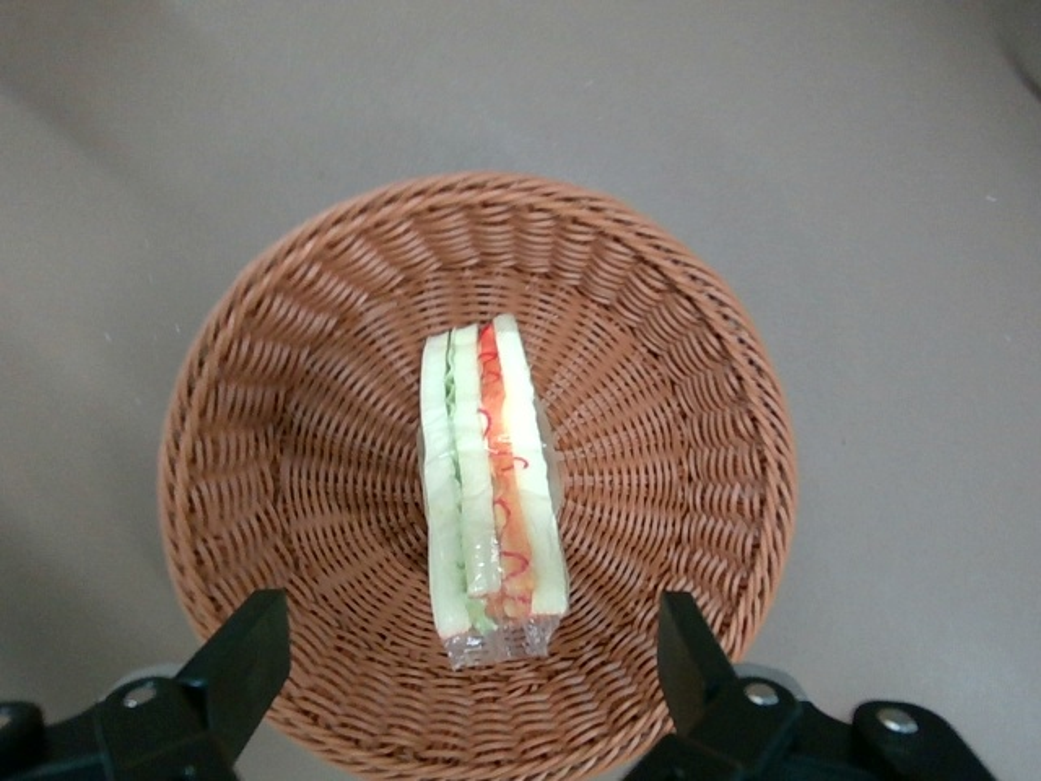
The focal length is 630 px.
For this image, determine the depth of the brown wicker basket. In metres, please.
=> ~0.326 m
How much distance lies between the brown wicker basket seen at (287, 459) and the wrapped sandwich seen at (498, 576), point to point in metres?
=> ~0.153 m
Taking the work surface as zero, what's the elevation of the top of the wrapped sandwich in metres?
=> ~0.121 m
